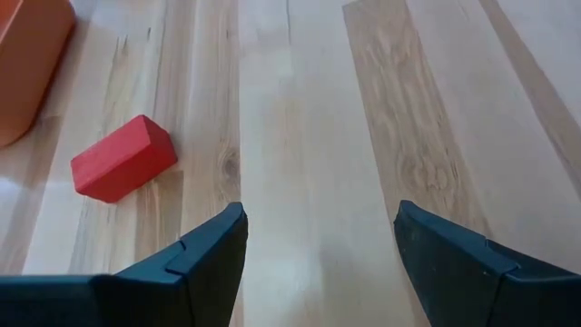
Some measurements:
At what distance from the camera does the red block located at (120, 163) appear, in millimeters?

193 mm

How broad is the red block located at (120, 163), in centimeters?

4.0 cm

